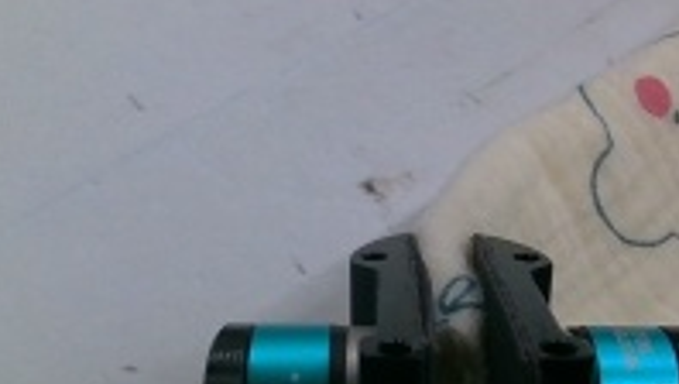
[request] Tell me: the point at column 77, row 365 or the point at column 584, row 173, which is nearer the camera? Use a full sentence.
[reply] Between the point at column 77, row 365 and the point at column 584, row 173, the lens is nearest to the point at column 77, row 365.
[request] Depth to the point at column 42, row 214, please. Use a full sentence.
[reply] The estimated depth of the point at column 42, row 214 from the camera is 0.154 meters.
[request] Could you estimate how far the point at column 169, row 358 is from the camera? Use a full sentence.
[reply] The point at column 169, row 358 has a depth from the camera of 0.138 meters.
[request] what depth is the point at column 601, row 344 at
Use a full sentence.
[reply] Measured from the camera, the point at column 601, row 344 is 0.081 meters away.
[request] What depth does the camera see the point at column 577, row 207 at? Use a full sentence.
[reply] The point at column 577, row 207 sits 0.157 meters from the camera.
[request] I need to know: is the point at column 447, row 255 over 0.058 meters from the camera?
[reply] Yep
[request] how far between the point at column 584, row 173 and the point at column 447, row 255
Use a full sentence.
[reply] In the real scene, the point at column 584, row 173 and the point at column 447, row 255 are separated by 0.052 meters, point to point.
